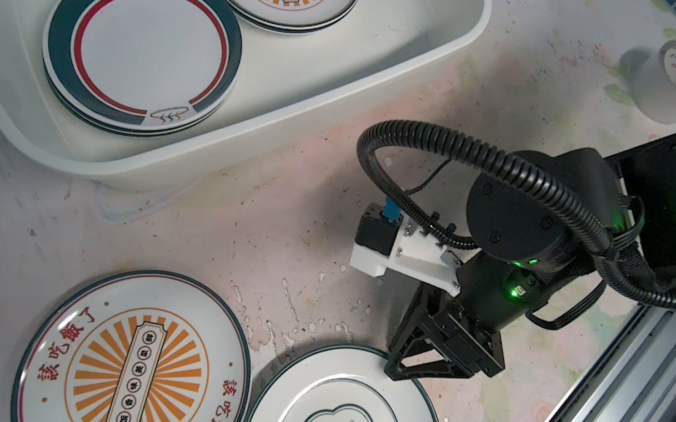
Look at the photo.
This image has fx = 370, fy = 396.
> I'd like the distance from the camera to the spot at pixel (268, 251). Use centimeters.
37.8
> I'd like the distance from the camera to the spot at pixel (644, 101). Use centimeters.
49.5
> I'd like the distance from the camera to the spot at pixel (246, 30). Use centimeters.
45.8
> I'd like the distance from the camera to the spot at pixel (226, 58). Use centimeters.
41.4
> I'd like the distance from the camera to the spot at pixel (296, 94). Use centimeters.
43.9
